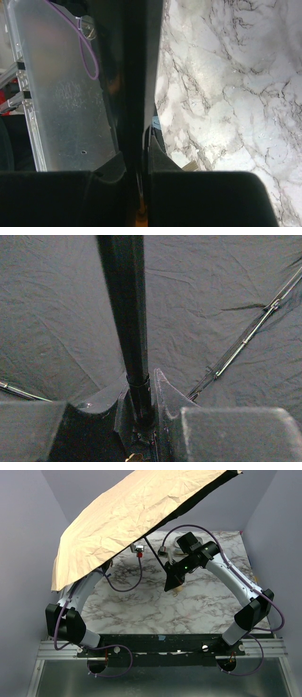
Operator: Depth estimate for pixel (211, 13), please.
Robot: 33.6 cm
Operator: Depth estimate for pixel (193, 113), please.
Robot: 37.3 cm
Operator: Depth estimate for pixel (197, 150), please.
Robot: 37.6 cm
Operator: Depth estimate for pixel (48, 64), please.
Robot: 63.3 cm
